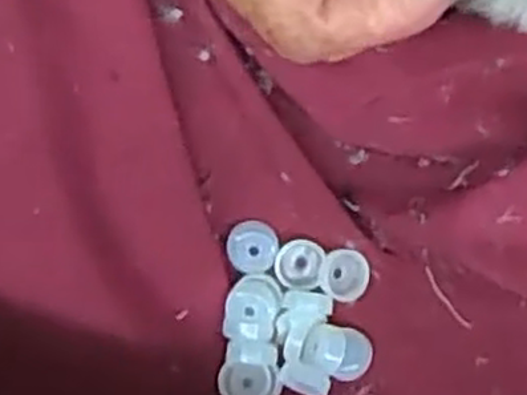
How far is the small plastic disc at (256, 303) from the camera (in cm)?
30.4
